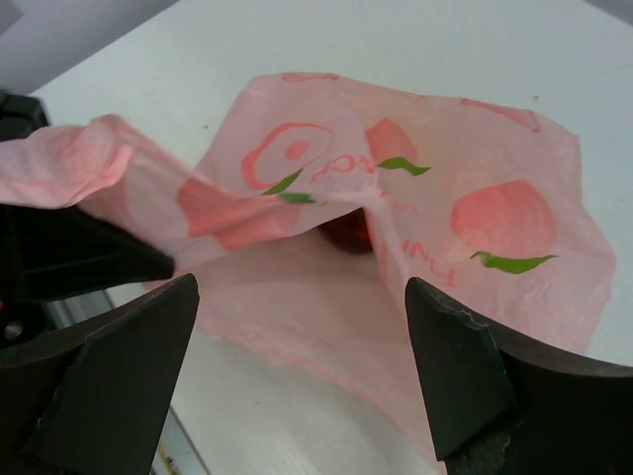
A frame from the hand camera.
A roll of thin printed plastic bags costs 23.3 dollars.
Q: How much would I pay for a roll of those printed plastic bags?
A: A roll of the bags costs 23.3 dollars.
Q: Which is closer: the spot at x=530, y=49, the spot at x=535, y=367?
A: The spot at x=535, y=367 is closer to the camera.
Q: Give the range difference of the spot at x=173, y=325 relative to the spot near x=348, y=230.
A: I'd say -296 mm.
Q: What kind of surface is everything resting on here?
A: It is all resting on a plain, pale, whitish surface.
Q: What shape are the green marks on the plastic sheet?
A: Slender and pointed, like leaves
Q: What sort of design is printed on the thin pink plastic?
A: Red round shapes, green leaves and lettering
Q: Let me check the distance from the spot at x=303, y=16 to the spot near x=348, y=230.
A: roughly 357 mm
